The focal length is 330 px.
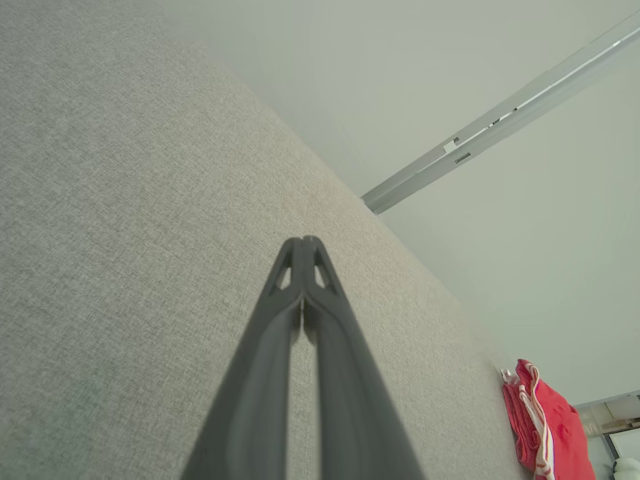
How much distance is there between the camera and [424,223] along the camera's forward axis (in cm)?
87.3

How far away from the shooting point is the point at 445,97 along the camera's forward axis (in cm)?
66.5

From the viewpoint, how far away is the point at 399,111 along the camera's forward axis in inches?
27.16

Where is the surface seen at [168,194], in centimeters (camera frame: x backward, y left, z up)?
(-20.6, 10.0, 3.0)

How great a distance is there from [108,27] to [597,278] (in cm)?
114.9

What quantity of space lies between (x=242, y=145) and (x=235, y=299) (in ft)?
0.514

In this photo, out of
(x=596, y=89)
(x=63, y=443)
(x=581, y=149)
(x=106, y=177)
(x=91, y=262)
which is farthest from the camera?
(x=581, y=149)

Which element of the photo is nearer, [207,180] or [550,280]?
[207,180]

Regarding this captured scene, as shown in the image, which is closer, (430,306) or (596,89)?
(430,306)

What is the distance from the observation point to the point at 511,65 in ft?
2.018

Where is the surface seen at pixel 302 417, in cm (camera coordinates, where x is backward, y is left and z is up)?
(-20.7, 1.1, -11.2)

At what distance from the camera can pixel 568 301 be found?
951 mm

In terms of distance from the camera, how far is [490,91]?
0.648 m

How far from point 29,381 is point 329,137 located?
2.296ft

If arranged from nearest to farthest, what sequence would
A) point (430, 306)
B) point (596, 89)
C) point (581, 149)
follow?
point (430, 306) → point (596, 89) → point (581, 149)

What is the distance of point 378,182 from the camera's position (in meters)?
0.806

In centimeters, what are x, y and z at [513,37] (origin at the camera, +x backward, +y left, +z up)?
(-58.3, -34.5, 36.2)

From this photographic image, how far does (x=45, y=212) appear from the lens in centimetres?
14.6

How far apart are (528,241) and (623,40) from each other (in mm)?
461

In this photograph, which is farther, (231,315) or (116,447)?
(231,315)

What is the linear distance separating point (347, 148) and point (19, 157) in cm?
66.8

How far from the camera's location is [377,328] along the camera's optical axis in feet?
1.038

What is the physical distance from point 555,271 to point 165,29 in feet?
3.381
